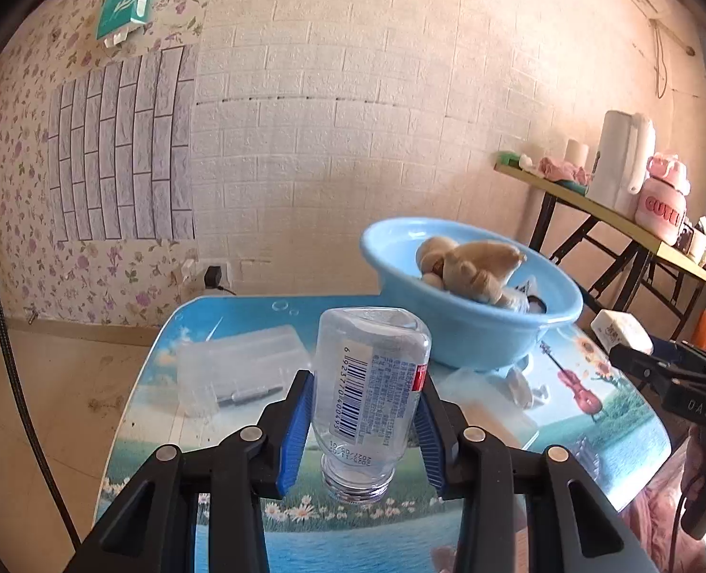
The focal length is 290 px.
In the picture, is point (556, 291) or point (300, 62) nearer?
point (556, 291)

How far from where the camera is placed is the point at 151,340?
921mm

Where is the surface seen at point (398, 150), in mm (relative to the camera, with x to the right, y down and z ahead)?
(119, -371, 726)

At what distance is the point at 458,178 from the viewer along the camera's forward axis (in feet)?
2.560

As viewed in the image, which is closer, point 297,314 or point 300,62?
point 297,314

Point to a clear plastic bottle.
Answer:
(370, 404)

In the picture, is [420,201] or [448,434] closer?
[448,434]

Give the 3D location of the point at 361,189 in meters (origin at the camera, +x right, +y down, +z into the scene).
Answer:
(0.023, -0.268, 0.773)

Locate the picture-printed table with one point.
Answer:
[358,556]

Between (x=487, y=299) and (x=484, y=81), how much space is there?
79.1 cm

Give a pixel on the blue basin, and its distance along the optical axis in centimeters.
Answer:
[473, 328], 22.1 centimeters

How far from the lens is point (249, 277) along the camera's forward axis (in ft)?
2.839

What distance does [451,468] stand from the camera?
6.3 centimetres

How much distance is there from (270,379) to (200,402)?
6.0 cm

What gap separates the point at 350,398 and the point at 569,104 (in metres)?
1.147

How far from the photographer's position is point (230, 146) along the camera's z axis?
66.4 cm

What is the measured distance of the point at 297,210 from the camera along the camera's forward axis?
0.781m

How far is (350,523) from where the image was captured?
137mm

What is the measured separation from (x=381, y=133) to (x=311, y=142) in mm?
183

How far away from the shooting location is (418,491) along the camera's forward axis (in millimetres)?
158
